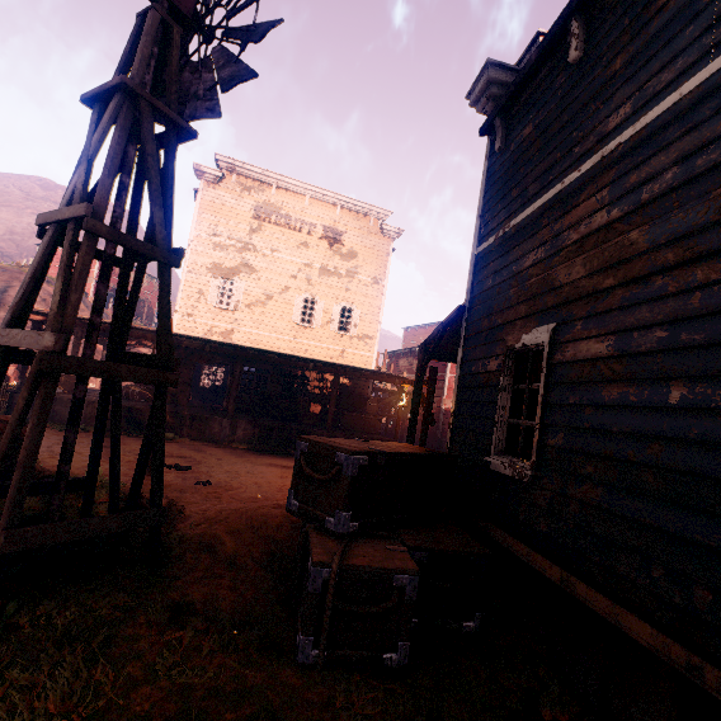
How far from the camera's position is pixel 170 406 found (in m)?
16.9

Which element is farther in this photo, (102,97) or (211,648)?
(102,97)

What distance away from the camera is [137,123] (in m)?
5.09

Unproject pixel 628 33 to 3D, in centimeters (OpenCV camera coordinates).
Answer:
(263, -319, 406)

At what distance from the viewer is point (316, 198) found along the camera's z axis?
2126 cm

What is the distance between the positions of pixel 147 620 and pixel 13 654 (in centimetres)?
94

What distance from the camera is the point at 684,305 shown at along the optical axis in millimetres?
2903

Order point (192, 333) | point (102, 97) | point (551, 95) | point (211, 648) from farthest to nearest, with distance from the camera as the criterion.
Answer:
point (192, 333)
point (551, 95)
point (102, 97)
point (211, 648)

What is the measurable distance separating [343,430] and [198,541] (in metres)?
13.1

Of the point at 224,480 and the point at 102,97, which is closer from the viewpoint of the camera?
the point at 102,97

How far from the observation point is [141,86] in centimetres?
487

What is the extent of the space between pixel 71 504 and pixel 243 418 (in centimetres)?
1075

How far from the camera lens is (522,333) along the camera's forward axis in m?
4.94

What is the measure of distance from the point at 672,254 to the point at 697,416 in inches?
49.6

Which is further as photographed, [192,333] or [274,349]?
[274,349]

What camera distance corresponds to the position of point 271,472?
1129cm

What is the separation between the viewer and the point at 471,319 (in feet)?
21.6

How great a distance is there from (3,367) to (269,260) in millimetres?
16541

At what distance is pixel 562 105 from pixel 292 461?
11.8 meters

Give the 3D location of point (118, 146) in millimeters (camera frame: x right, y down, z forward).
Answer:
(-2680, -2358, 4604)

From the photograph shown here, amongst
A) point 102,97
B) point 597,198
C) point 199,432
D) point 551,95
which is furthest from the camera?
point 199,432

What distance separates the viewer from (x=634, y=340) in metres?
3.29

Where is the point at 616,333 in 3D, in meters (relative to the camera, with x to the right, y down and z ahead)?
(2.21, -0.23, 3.50)
